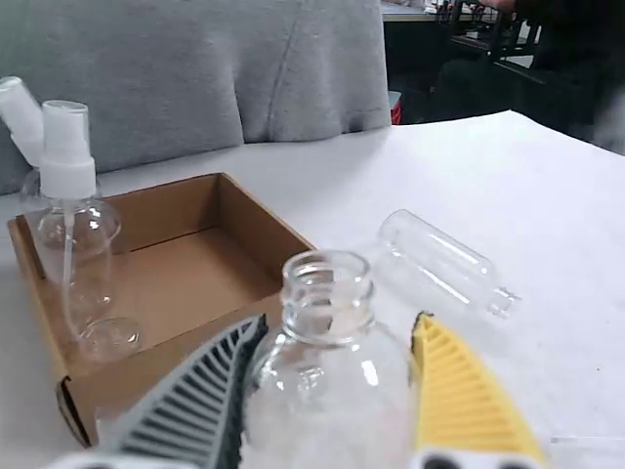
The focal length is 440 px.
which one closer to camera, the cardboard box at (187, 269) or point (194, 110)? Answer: the cardboard box at (187, 269)
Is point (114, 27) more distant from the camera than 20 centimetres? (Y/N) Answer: Y
